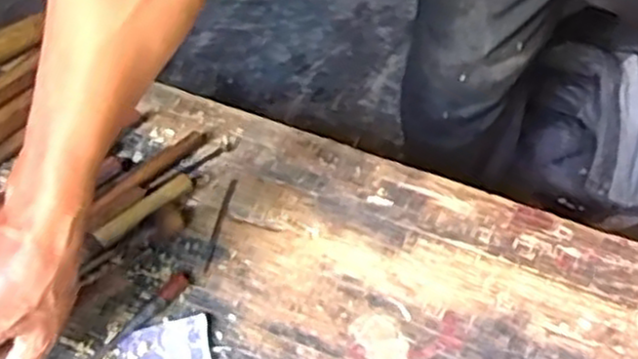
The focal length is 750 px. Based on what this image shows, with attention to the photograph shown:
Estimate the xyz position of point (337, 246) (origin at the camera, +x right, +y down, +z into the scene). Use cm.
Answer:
(1.7, 6.1, 68.0)

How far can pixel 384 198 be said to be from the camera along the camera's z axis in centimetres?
71.5

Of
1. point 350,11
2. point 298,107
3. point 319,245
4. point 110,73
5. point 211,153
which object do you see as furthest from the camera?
point 350,11

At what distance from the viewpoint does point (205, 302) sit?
643mm

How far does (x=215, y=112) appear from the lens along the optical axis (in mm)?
795

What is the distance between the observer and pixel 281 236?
0.687 meters

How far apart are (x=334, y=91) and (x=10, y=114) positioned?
2.807ft

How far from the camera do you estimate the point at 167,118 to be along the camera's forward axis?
781mm

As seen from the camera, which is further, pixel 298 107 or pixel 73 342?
pixel 298 107

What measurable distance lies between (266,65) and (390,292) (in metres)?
1.068

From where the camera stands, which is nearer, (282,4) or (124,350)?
(124,350)

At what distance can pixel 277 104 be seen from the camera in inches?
59.37

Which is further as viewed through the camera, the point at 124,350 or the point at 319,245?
the point at 319,245

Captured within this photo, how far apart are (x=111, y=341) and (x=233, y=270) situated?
11.7cm

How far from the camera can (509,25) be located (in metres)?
0.734

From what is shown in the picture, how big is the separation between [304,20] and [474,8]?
38.99 inches

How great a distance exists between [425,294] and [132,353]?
24.9cm

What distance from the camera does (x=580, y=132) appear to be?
1.042 m

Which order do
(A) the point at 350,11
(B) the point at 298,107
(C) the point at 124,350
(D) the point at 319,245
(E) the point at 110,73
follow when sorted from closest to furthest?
(E) the point at 110,73, (C) the point at 124,350, (D) the point at 319,245, (B) the point at 298,107, (A) the point at 350,11

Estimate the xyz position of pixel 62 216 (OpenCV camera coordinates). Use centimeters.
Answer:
(-16.5, 2.4, 49.2)

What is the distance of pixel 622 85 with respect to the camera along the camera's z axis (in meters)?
1.055

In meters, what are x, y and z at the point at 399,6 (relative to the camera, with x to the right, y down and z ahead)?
(0.181, -0.387, 1.682)

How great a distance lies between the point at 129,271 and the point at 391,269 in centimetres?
22.9
